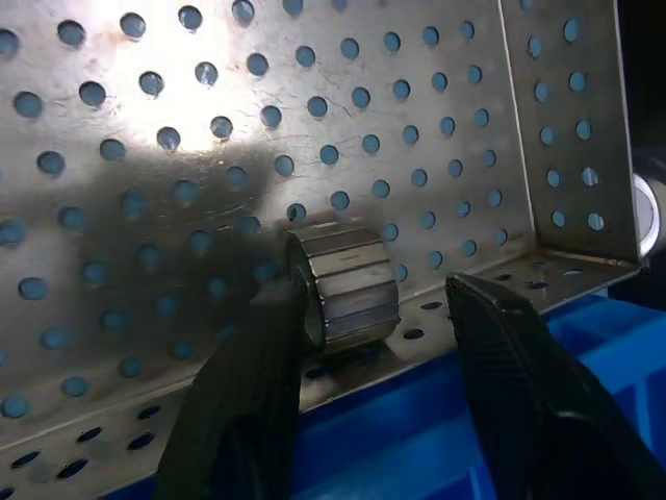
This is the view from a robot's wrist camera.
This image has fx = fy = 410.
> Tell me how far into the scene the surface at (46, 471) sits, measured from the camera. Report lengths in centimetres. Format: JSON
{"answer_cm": 9.8}
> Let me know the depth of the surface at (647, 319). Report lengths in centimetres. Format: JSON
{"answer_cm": 10.9}
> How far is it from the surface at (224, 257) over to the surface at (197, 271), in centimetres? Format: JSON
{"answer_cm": 0.9}
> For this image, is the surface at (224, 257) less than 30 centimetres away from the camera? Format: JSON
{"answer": true}
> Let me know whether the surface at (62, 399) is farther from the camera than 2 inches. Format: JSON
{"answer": true}
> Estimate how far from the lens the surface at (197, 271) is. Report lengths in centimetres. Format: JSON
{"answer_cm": 12.3}
